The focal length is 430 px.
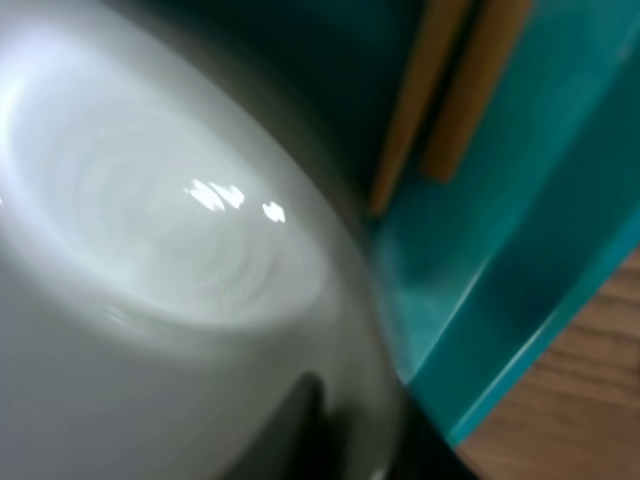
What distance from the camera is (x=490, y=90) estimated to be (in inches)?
2.95

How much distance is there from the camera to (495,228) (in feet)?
0.309

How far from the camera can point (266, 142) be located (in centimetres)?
9.1

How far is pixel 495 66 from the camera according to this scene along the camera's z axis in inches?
2.86

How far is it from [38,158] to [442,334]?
106 mm

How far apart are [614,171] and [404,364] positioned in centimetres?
7.4

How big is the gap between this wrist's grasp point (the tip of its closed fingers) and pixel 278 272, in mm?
32

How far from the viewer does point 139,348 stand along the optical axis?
0.121m

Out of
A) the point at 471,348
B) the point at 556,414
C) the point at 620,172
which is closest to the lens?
the point at 620,172

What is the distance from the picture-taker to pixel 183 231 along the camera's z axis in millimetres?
103

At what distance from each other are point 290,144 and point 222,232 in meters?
0.027

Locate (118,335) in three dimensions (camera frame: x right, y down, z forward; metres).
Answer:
(-0.055, 0.026, 0.121)

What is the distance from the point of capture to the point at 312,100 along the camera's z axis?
8.7 cm

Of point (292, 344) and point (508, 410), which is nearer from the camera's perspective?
point (292, 344)

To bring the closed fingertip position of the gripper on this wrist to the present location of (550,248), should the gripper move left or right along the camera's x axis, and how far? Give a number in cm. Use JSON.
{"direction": "right", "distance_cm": 4.3}

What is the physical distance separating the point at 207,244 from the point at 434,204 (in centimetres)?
5.3

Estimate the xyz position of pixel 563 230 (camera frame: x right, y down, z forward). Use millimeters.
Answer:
(50, -2, 86)

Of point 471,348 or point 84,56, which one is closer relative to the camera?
point 84,56

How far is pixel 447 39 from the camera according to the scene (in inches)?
2.85

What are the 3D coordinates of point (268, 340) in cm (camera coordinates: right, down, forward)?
(-1.3, 2.6, 11.2)

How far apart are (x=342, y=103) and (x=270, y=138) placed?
0.017m

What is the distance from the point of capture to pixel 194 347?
0.119 meters

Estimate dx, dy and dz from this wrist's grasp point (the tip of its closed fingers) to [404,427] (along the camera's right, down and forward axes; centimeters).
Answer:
(0.7, -0.5, -2.8)

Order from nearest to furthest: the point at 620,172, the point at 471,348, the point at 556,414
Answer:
the point at 620,172 → the point at 471,348 → the point at 556,414

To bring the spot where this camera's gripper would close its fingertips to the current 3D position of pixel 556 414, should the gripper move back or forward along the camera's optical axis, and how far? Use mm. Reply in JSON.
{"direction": "forward", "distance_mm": 34}

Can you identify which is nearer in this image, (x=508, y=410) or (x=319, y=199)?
(x=319, y=199)

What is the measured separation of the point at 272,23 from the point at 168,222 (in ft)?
0.163
